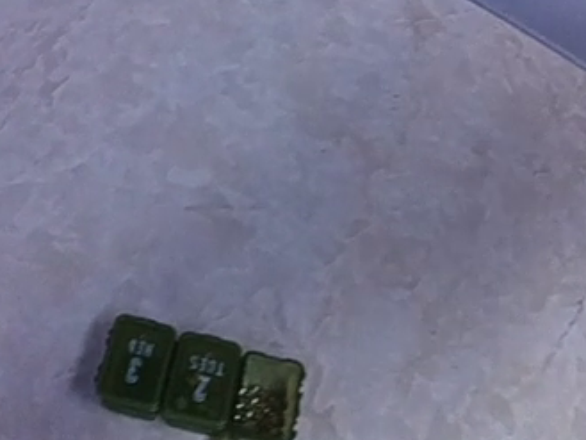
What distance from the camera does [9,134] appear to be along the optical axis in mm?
341

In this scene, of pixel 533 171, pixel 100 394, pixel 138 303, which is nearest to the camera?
pixel 100 394

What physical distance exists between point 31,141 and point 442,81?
28.5 centimetres

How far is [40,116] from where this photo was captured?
35.2 cm

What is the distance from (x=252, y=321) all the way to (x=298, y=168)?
0.337ft

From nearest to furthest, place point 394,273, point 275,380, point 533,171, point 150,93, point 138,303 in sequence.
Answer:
point 275,380, point 138,303, point 394,273, point 150,93, point 533,171

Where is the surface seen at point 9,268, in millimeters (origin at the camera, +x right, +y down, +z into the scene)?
(-144, 24, 297)

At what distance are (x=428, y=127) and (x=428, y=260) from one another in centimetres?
10.7

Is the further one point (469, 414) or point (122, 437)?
point (469, 414)

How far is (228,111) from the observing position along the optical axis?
15.09 inches

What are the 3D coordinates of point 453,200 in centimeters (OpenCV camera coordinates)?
(9.9, -1.2, 38.1)

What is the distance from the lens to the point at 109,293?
302mm

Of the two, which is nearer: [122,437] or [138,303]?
[122,437]

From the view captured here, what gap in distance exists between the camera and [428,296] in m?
0.338

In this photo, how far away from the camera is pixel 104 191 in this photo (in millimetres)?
333

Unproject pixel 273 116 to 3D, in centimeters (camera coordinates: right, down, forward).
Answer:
(-1.3, -6.4, 38.9)

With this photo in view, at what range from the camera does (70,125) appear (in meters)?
0.353

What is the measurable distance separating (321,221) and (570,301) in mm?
160

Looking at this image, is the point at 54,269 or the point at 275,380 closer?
the point at 275,380

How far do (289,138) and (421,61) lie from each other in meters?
0.137

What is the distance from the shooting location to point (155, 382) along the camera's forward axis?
25.8 cm

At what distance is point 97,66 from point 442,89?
240mm

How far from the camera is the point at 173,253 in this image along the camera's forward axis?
32.2cm
